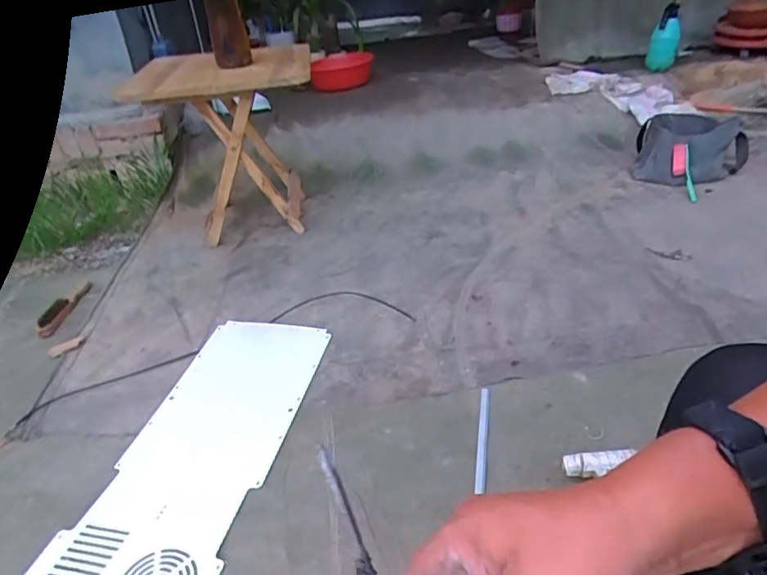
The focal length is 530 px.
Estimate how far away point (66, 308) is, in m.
1.381
